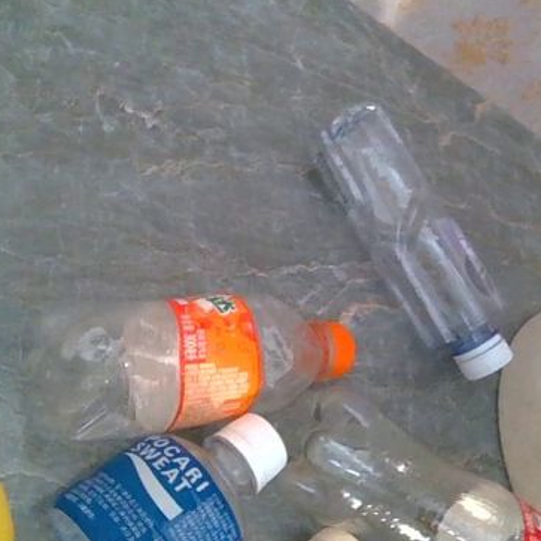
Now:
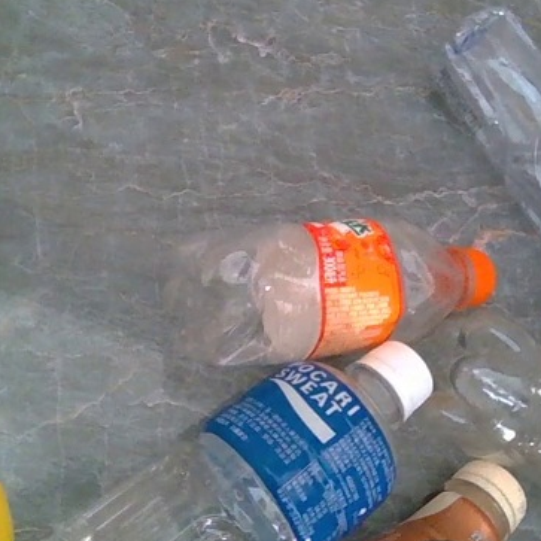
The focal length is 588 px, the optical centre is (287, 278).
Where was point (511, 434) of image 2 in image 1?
[358, 503]
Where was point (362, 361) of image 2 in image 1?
[220, 434]
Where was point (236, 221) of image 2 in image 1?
[108, 288]
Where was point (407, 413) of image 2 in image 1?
[260, 485]
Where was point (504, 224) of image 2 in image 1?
[370, 298]
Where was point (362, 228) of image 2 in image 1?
[227, 306]
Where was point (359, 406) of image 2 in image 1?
[209, 481]
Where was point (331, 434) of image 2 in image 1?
[178, 510]
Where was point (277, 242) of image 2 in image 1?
[139, 320]
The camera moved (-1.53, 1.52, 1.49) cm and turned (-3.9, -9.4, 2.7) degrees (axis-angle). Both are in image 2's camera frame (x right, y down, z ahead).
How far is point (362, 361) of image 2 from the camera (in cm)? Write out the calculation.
Same point in image 1: (220, 434)
Lens distortion: small
Corrected for the turn = (220, 434) rotated by (3.9, 9.4, -2.7) degrees = (323, 392)
Parallax in x = 323 - 362 = -39 px
Pixels from centre = 323 - 287 = 36 px
Depth = (focal length × move right - pixels from centre × move ahead) / parallax = (588 × (-1.53) - 36 × 1.49) / (-39) = (-899.64 - 53.64) / (-39) = -953.28 / (-39) = 24.4 cm
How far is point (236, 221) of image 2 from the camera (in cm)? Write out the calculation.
Same point in image 1: (108, 288)
Lens distortion: small
Corrected for the turn = (108, 288) rotated by (3.9, 9.4, -2.7) degrees = (209, 254)
Parallax in y = 254 - 221 = 33 px
Pixels from centre = 254 - 278 = -24 px
Depth = (focal length × move down - pixels from centre × move ahead) / parallax = (588 × 1.52 - (-24) × 1.49) / 33 = (893.76 - (-35.76)) / 33 = 929.52 / 33 = 28.2 cm
